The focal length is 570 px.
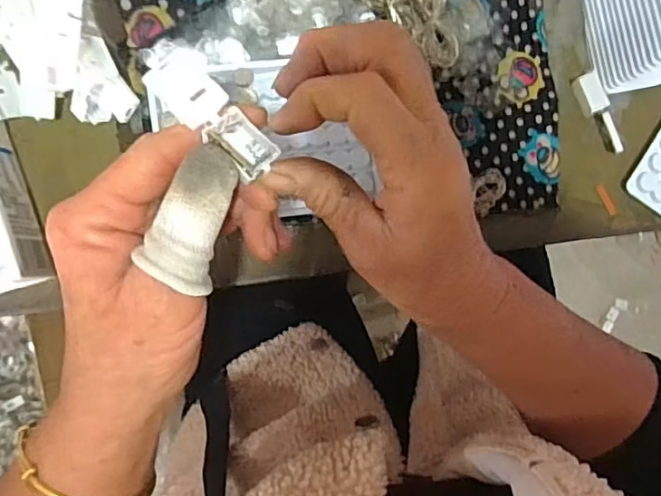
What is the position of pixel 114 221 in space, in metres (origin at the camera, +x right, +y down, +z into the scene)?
(-0.080, -0.010, 0.228)

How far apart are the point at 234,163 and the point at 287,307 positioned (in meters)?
0.323

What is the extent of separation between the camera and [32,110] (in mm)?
349

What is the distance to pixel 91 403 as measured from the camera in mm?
234

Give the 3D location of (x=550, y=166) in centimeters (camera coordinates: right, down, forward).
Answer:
(14.4, -5.3, 35.4)

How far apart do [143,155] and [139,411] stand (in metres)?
0.103

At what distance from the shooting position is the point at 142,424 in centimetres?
24.8

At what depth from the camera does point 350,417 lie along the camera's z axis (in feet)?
1.349

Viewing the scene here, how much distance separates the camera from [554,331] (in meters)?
0.266

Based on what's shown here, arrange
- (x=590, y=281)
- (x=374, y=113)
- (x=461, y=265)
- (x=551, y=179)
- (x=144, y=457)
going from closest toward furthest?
(x=374, y=113) < (x=461, y=265) < (x=144, y=457) < (x=551, y=179) < (x=590, y=281)

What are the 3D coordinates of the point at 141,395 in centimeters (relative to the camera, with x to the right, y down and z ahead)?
(-7.4, 5.9, 23.7)

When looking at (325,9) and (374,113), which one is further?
(325,9)

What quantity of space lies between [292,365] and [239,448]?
87 millimetres

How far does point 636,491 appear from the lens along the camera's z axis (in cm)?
25.5

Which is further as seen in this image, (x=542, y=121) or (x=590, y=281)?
(x=590, y=281)

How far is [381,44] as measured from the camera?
21.5 cm

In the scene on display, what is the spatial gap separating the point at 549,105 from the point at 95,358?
0.298 metres

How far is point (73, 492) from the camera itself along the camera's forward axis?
24.8cm

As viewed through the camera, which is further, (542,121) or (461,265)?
(542,121)

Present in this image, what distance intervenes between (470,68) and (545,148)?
0.071m

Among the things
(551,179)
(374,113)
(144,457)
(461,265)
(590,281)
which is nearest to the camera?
(374,113)

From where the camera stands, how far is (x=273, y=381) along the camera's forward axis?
18.98 inches

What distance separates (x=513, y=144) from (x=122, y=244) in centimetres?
24.4
